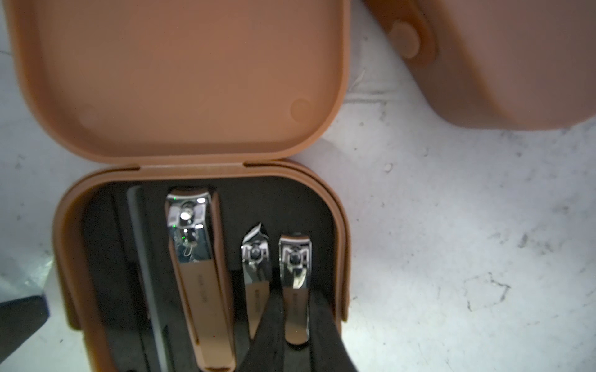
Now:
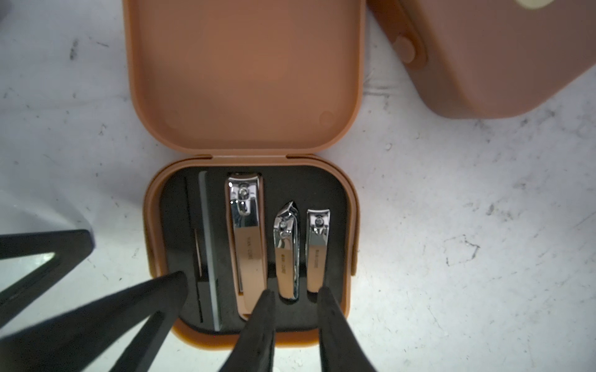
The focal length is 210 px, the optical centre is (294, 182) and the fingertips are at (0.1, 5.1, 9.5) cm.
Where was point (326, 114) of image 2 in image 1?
[299, 103]
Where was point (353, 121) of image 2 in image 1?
[336, 113]
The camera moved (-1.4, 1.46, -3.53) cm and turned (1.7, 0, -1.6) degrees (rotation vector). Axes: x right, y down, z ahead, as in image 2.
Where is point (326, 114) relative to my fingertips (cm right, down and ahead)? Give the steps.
Match in image 1: (299, 103)
Lens distortion: small
Corrected for the turn = (299, 103) rotated by (-1.7, 0, 1.6) degrees = (301, 110)
Shift in x = 301 - 326 = -25 px
Pixels from centre = 301 - 294 = 7 px
Depth = (focal length * move right - pixels from centre * move ahead) / shift = (210 * (-1.4) - 7 * (-3.53)) / (-25) = (-294 - (-24.71)) / (-25) = -269.29 / (-25) = 10.8 cm
Right of the camera ~ 1.7 cm
Down from the camera ~ -3.2 cm
From the fingertips = (right, down, depth) - fingertips = (1.7, -3.2, 10.8) - (0.1, 5.1, 9.5) = (1.6, -8.3, 1.3) cm
If I closed now, would that point be between the fingertips? no
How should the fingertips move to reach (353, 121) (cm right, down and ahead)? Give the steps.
Match in image 1: (336, 113)
Lens distortion: small, but non-square pixels can throw off triangulation
Estimated depth ~ 10.0 cm
Right of the camera ~ 2.8 cm
Down from the camera ~ -2.7 cm
From the fingertips = (right, down, depth) - fingertips = (2.8, -2.7, 10.0) - (0.1, 5.1, 9.5) = (2.7, -7.8, 0.5) cm
If I closed now, would that point be between the fingertips? no
